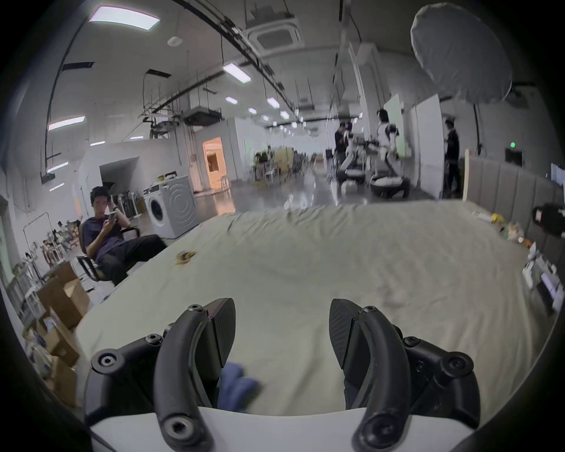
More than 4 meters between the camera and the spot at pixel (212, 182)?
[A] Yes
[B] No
A
